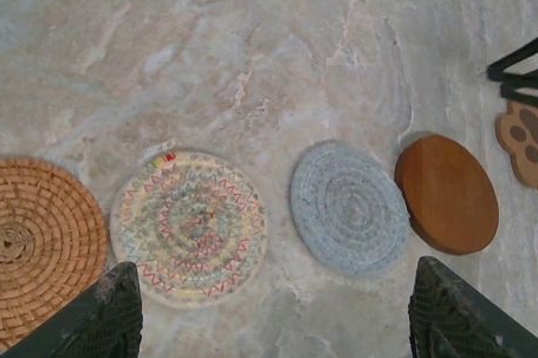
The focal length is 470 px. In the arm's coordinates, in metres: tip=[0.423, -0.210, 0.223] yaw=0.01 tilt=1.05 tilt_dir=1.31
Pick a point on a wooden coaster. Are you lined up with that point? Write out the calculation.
Wooden coaster: pixel (446, 187)
Spot straight below the gripper: (119, 348)
Error right in the image ≈ 0.259 m
Error up in the image ≈ 0.135 m
Image right, in the arm's axes = (cos(yaw), sin(yaw)) = (cos(0.01), sin(0.01)) = (1.000, 0.010)
Image up, in the arm's axes = (-sin(yaw), cos(yaw)) = (-0.010, 1.000)
Move = error right · image right + error up · image up = 0.259 · (1.000, 0.010) + 0.135 · (-0.010, 1.000) = (0.258, 0.138) m
New position = tip + move = (0.423, -0.210) + (0.258, 0.138) = (0.681, -0.072) m
Length of the move = √(0.258² + 0.138²) = 0.293 m
Lined up (within 0.02 m)? 0.293 ≥ 0.02, so no
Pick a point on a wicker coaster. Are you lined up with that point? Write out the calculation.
Wicker coaster: pixel (189, 222)
Spot straight below the gripper: (119, 348)
Error right in the image ≈ 0.033 m
Error up in the image ≈ 0.077 m
Image right, in the arm's axes = (cos(yaw), sin(yaw)) = (cos(0.01), sin(0.01)) = (1.000, 0.010)
Image up, in the arm's axes = (-sin(yaw), cos(yaw)) = (-0.010, 1.000)
Move = error right · image right + error up · image up = 0.033 · (1.000, 0.010) + 0.077 · (-0.010, 1.000) = (0.032, 0.077) m
New position = tip + move = (0.423, -0.210) + (0.032, 0.077) = (0.455, -0.133) m
Length of the move = √(0.032² + 0.077²) = 0.083 m
Lined up (within 0.02 m)? 0.083 ≥ 0.02, so no
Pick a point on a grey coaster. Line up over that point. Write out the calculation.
Grey coaster: pixel (349, 212)
Spot straight below the gripper: (119, 348)
Error right in the image ≈ 0.159 m
Error up in the image ≈ 0.101 m
Image right, in the arm's axes = (cos(yaw), sin(yaw)) = (cos(0.01), sin(0.01)) = (1.000, 0.010)
Image up, in the arm's axes = (-sin(yaw), cos(yaw)) = (-0.010, 1.000)
Move = error right · image right + error up · image up = 0.159 · (1.000, 0.010) + 0.101 · (-0.010, 1.000) = (0.158, 0.103) m
New position = tip + move = (0.423, -0.210) + (0.158, 0.103) = (0.581, -0.107) m
Length of the move = √(0.158² + 0.103²) = 0.189 m
Lined up before moving (within 0.02 m)? 0.189 ≥ 0.02, so no
